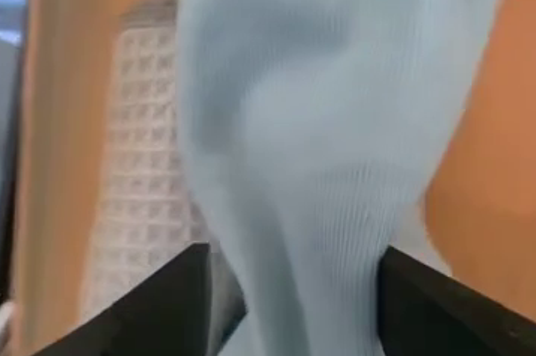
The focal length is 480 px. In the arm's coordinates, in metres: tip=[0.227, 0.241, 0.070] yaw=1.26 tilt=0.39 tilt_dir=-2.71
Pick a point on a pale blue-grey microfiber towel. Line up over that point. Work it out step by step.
Pale blue-grey microfiber towel: at (324, 112)
Spot straight below the gripper: (307, 267)
Gap right in the image ≈ 0.002 m
Gap up in the image ≈ 0.035 m
Image right, in the arm's axes = (cos(yaw), sin(yaw)) = (cos(1.26), sin(1.26)) = (0.306, 0.952)
Image up, in the arm's axes = (-sin(yaw), cos(yaw)) = (-0.952, 0.306)
Move = gap right × image right + gap up × image up = 0.002 × (0.306, 0.952) + 0.035 × (-0.952, 0.306) = (-0.033, 0.013) m
Goal = tip + move = (0.227, 0.241) + (-0.033, 0.013) = (0.194, 0.254) m
Length of the move = √((-0.033)² + 0.013²) = 0.035 m
Lined up before moving (within 0.02 m)? 0.035 ≥ 0.02, so no
